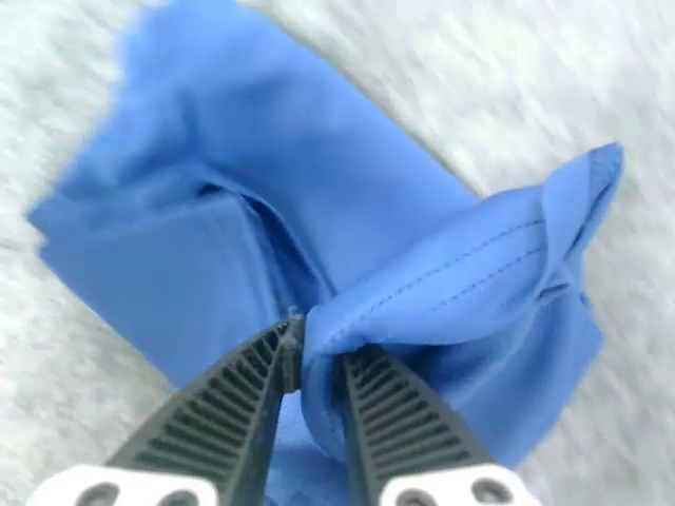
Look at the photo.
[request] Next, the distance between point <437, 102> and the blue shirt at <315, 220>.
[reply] 6.9 centimeters
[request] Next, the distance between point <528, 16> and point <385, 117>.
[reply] 7.4 centimeters
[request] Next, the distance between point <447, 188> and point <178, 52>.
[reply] 11.4 centimeters
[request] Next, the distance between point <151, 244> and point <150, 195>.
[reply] 1.8 centimeters
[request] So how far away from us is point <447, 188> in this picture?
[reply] 18.3 centimeters
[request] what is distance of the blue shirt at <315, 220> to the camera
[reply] 18.6 centimeters
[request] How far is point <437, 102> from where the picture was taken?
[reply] 19.4 centimeters
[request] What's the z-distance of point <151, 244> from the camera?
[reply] 17.6 centimeters
